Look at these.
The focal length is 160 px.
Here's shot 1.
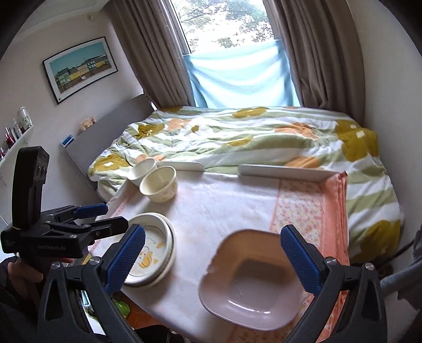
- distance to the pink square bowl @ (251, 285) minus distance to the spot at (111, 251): 6.0 inches
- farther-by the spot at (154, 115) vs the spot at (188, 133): 12.9 inches
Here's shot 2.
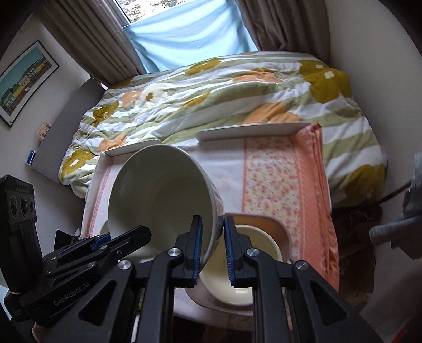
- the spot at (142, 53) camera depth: 43.7 inches
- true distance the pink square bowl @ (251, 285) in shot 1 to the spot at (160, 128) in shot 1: 53.6 inches
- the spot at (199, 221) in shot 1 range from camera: 14.4 inches
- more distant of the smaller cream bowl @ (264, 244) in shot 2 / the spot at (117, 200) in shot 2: The smaller cream bowl @ (264, 244) in shot 2
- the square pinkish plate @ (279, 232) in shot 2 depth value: 7.9 inches
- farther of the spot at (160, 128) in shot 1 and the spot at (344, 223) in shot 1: The spot at (160, 128) in shot 1
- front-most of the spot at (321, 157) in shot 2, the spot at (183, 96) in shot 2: The spot at (321, 157) in shot 2
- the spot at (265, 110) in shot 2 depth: 23.9 inches
